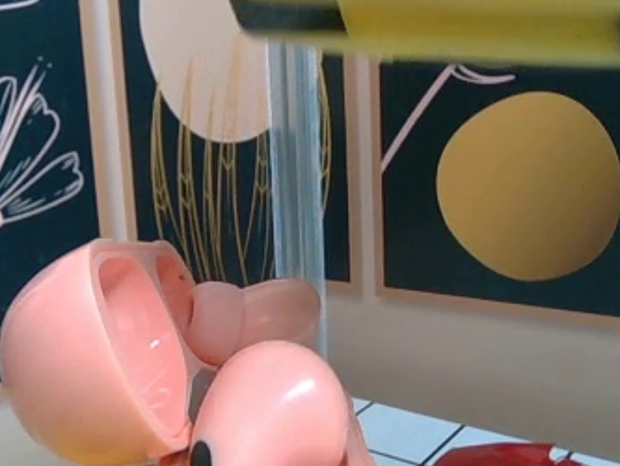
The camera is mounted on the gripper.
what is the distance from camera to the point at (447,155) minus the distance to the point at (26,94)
Depth difference is 194 mm.

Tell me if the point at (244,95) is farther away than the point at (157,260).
yes

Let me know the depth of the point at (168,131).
Estimated at 695 mm.

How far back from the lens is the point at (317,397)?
Maybe 75 mm.

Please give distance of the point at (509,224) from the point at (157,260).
About 675 mm.

